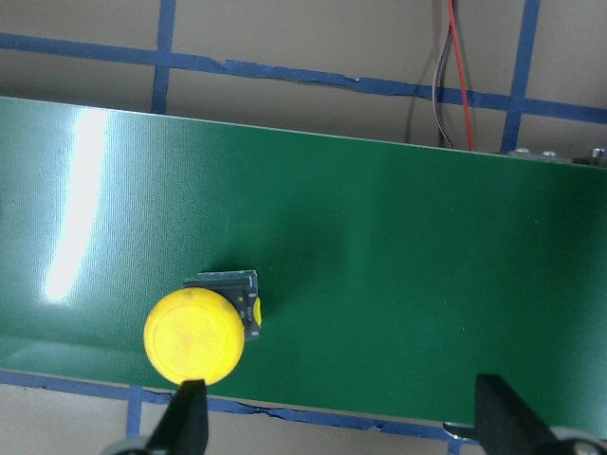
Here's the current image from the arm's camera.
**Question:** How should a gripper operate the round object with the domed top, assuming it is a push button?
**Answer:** Press straight down on its top.

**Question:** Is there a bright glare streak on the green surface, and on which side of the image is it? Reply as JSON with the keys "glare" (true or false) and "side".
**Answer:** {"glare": true, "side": "left"}

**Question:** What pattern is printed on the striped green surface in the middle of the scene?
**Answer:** None; the green surface is plain.

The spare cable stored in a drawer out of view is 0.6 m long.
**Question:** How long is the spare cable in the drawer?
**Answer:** The spare cable in the drawer is 0.6 m long.

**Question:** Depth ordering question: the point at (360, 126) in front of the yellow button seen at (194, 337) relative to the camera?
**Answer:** No

